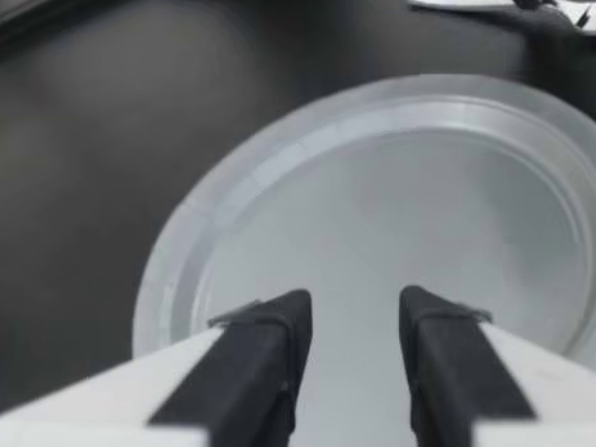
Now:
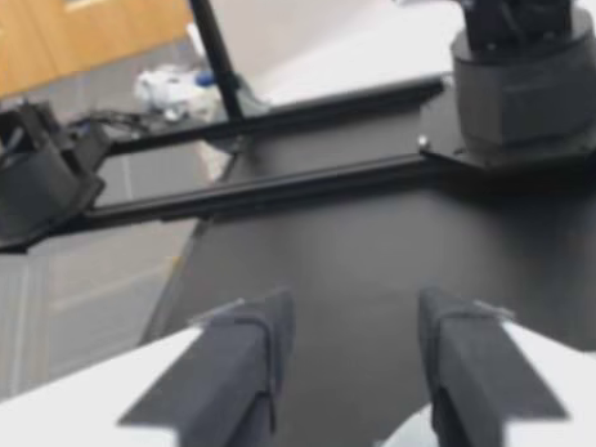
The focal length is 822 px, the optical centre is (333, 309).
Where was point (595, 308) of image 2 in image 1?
[335, 53]
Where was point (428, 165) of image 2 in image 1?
out of view
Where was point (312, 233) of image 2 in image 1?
[47, 66]
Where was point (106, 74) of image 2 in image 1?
out of view
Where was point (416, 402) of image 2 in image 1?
[183, 195]
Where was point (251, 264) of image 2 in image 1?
out of view
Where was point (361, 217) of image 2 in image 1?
[94, 34]
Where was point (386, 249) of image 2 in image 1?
[126, 58]
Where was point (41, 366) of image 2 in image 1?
out of view
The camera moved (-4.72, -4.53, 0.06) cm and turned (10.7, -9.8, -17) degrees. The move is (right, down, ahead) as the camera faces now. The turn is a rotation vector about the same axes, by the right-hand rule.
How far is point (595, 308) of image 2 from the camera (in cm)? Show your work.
In image 1: (335, 53)
Lens distortion: small
With the camera's turn undone = (335, 53) rotated by (-10.7, 9.8, 17) degrees = (524, 240)
Parallax in x = 524 - 595 = -71 px
Pixels from centre = 524 - 333 = 191 px
Depth = (focal length · move right - pixels from centre · move ahead) / parallax = (822 · (-4.72) - 191 · 0.06) / (-71) = (-3879.84 - 11.46) / (-71) = -3891.3 / (-71) = 54.8 cm
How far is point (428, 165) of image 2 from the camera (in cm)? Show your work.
In image 1: out of view, so can't triangulate
Depth ≈ 75.4 cm
